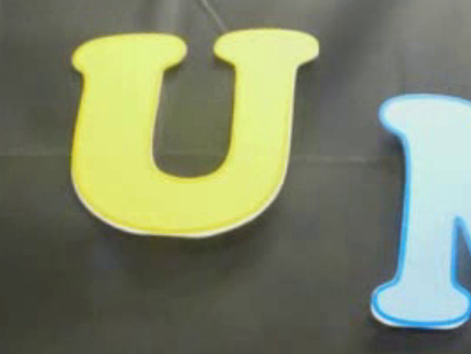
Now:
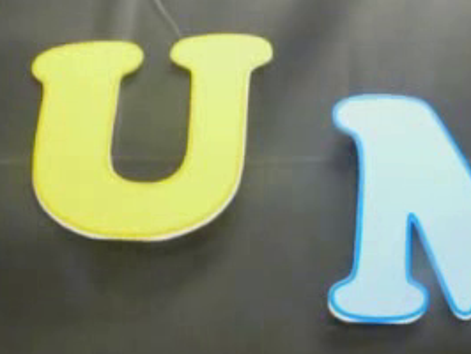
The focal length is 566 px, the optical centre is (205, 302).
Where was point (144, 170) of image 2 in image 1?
[186, 165]
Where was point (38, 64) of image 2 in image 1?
[78, 56]
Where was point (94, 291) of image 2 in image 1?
[132, 286]
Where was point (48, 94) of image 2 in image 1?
[89, 86]
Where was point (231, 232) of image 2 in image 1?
[273, 231]
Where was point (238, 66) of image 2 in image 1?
[283, 62]
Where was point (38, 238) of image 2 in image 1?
[75, 231]
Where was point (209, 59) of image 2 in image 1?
[254, 54]
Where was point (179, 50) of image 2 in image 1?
[223, 44]
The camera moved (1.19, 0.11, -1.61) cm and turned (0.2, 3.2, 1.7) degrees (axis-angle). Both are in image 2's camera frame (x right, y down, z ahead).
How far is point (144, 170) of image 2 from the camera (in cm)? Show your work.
In image 1: (186, 165)
Lens distortion: too large to triangulate
Estimated depth: about 76.7 cm
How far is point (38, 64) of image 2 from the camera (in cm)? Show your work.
In image 1: (78, 56)
Lens distortion: too large to triangulate
Estimated depth: about 76.5 cm
